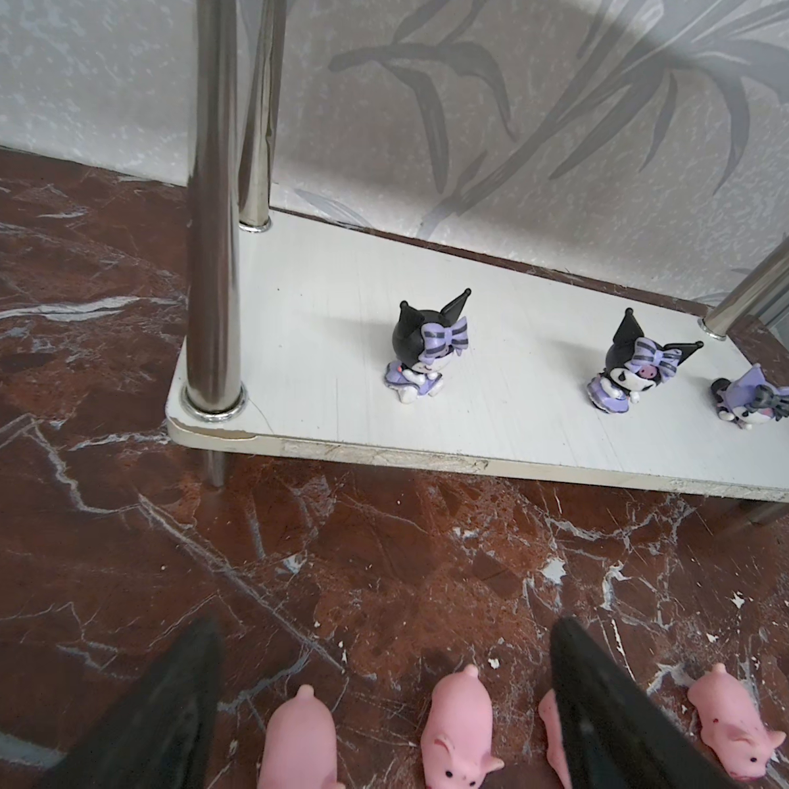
Compute the x-y correction (gripper frame, no approach) needed to point the gripper at the pink pig at 456,738. Use m. No need to be exact. Tell me briefly.
About 0.03m to the right and 0.13m down.
Do I correct left or right to get aligned with the lilac bow at 443,338? Tell me briefly.
Right!
How much does the wrist need to advance for the fingertips to be even with the lilac bow at 443,338 in m? No need to be exact. Tell me briefly.
It's 0.15m.
If we only count the gripper's forward direction, how far is the pink pig at 456,738 from the fingertips in m? No need to be exact. Tell me briefly.
The pink pig at 456,738 is 0.05m ahead.
